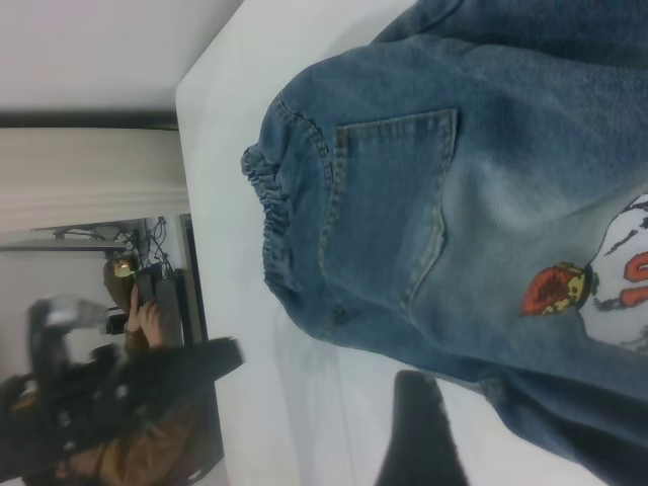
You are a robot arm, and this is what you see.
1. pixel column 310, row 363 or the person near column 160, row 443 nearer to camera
Pixel column 310, row 363, by the look of it.
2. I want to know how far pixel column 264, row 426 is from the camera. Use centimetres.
72.4 centimetres or so.
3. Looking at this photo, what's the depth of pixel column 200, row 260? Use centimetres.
The camera is 88.4 centimetres from pixel column 200, row 260.
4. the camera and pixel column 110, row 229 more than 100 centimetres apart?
yes
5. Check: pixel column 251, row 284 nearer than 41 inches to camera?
yes
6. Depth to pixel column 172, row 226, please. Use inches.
Somewhere near 66.2 inches.
